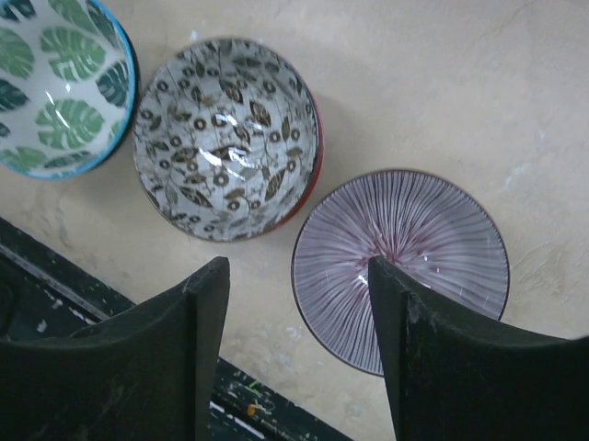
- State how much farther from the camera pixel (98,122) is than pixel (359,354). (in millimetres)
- 68 mm.
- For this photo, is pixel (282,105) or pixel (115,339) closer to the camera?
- Pixel (115,339).
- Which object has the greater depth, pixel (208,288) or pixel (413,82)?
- Pixel (413,82).
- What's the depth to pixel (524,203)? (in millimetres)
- 242 mm.
